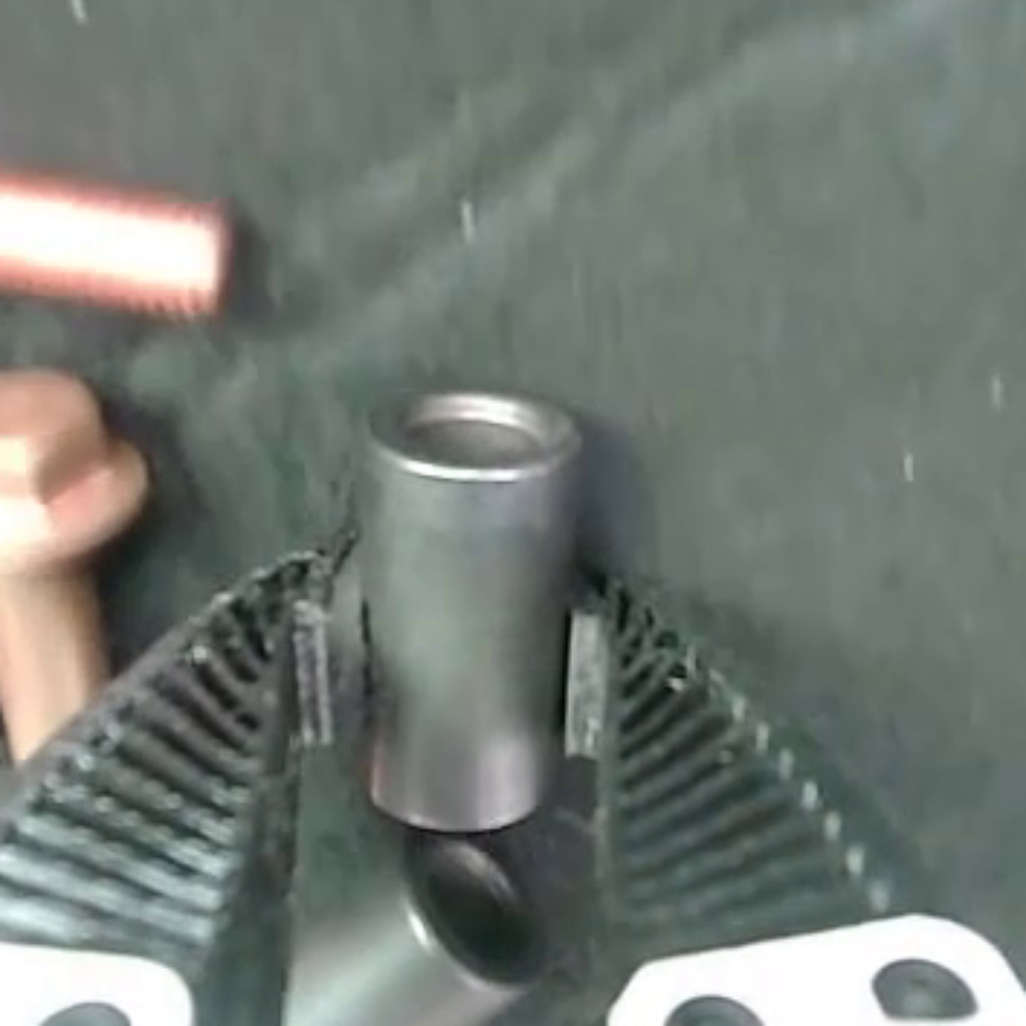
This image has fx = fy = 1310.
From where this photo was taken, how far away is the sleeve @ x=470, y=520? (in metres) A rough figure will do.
about 0.12 metres
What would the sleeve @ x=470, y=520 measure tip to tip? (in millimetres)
about 44 millimetres
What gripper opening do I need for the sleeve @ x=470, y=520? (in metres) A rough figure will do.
about 0.02 metres
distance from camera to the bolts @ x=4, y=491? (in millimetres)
about 139 millimetres
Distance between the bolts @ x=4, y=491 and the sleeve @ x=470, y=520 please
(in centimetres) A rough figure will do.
about 5 centimetres
